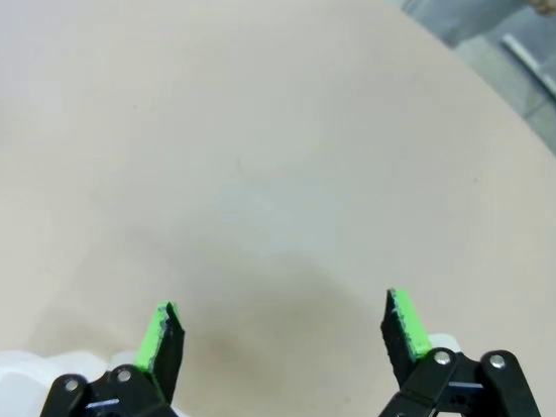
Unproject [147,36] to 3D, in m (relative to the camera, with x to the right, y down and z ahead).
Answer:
(-0.102, -0.136, 0.255)

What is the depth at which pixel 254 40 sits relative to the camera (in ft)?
0.877

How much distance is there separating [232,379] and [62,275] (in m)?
0.141

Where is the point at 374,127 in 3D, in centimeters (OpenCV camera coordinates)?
(7.5, -6.2, 27.3)

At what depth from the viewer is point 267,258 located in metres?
0.249

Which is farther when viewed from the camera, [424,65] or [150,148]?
[424,65]

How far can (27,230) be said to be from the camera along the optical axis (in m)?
0.224

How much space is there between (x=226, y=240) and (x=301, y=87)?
127 millimetres

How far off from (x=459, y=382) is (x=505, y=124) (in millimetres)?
292

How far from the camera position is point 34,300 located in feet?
0.718

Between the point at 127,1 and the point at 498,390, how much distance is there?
341 millimetres

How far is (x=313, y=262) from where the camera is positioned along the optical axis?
25.3 centimetres

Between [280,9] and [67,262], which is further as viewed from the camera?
[280,9]

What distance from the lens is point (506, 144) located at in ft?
0.965

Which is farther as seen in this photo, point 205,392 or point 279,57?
point 279,57

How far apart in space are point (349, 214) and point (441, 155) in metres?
0.097

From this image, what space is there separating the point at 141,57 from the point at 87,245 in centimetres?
14.6

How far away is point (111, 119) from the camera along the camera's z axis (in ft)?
0.799

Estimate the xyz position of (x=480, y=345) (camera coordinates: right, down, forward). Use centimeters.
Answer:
(17.5, 11.6, 26.6)

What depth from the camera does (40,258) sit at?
22.3 cm

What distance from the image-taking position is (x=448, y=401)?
0.307 feet
